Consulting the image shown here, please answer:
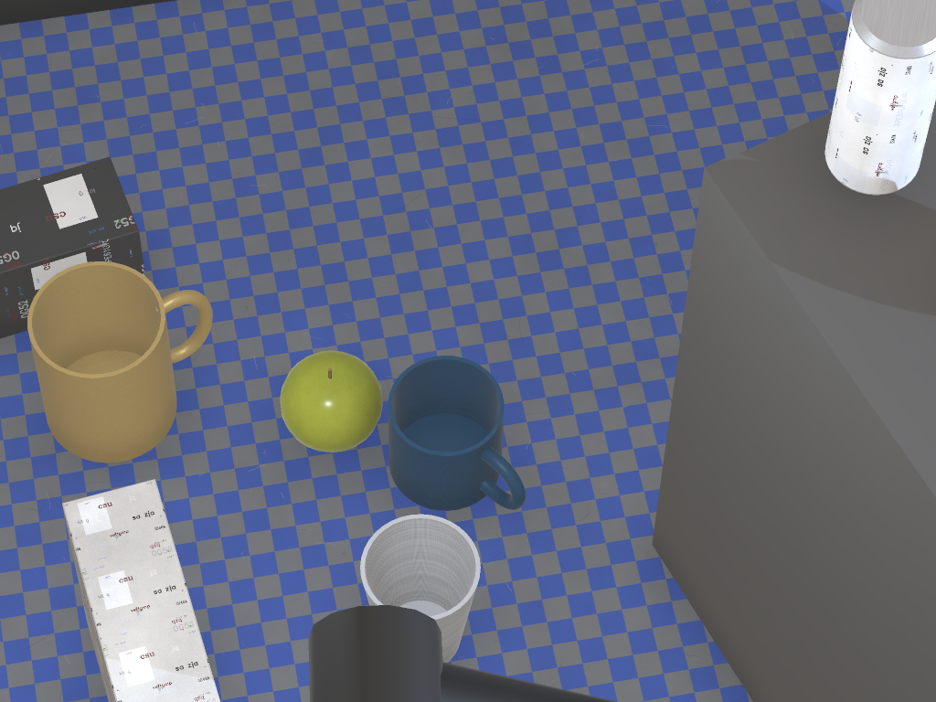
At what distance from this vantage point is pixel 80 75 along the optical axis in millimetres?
2287

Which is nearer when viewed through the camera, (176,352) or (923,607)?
(923,607)

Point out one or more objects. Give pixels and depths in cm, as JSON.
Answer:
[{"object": "can", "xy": [884, 95], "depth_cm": 161.3}, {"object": "mug", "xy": [106, 338], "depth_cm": 214.4}]

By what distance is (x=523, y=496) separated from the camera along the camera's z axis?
2.051 metres

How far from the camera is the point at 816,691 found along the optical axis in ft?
6.238

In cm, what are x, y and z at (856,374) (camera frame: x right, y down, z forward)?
(20.8, 1.2, 163.5)

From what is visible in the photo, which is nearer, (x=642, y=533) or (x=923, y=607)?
(x=923, y=607)

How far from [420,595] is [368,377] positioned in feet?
0.506

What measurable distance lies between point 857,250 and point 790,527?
21.7 centimetres

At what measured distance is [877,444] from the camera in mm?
1639

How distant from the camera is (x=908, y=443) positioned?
63.51 inches

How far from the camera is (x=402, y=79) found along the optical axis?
2.289m

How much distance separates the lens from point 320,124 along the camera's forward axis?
2266mm

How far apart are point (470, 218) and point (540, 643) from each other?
344 millimetres

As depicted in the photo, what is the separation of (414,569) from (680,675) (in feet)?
0.626

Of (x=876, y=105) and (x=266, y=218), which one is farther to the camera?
(x=266, y=218)

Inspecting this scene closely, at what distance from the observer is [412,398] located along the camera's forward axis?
2.102m

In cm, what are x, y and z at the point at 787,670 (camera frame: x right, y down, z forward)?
(20.2, 20.2, 193.6)
